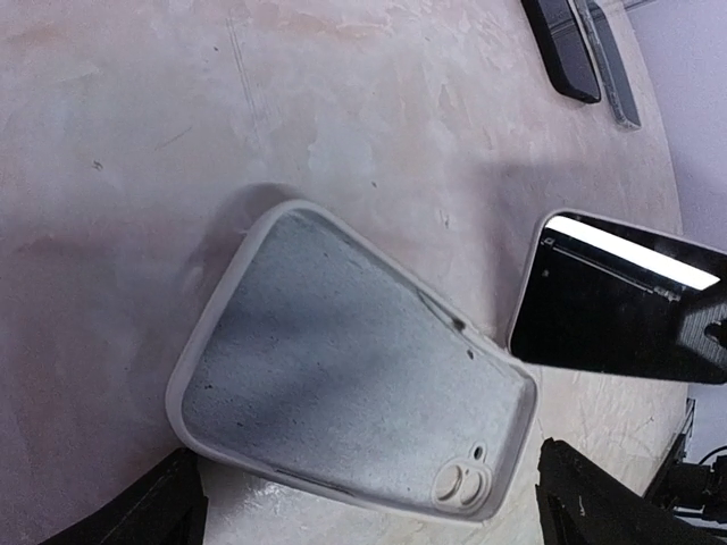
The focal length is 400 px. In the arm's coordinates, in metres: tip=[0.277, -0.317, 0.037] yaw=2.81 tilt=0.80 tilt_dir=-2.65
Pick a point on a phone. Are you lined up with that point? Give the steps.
Phone: pixel (621, 300)
Where the gripper would land if it went straight down: (316, 443)
Gap right in the picture: about 0.117 m
Gap up in the picture: about 0.041 m
Picture right, in the arm's axes = (cos(yaw), sin(yaw)) = (cos(2.81), sin(2.81)) = (-0.946, 0.326)
Picture up, in the arm's axes = (-sin(yaw), cos(yaw)) = (-0.326, -0.946)
Move = gap right * picture right + gap up * picture up = 0.117 * (-0.946, 0.326) + 0.041 * (-0.326, -0.946) = (-0.124, -0.001) m
Target = tip + move = (0.277, -0.317) + (-0.124, -0.001) = (0.153, -0.318) m
Distance to move = sqrt((-0.124)^2 + (-0.001)^2) = 0.124 m
Lined up (within 0.02 m)? 0.124 >= 0.02, so no
